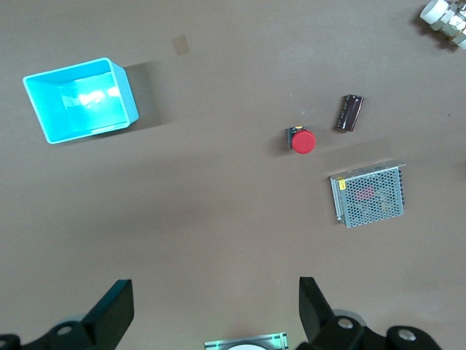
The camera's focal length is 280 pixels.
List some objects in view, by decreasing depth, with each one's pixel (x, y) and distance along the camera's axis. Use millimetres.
- metal power supply: [373, 193]; 524 mm
- blue plastic bin: [95, 96]; 509 mm
- red push button: [303, 141]; 457 mm

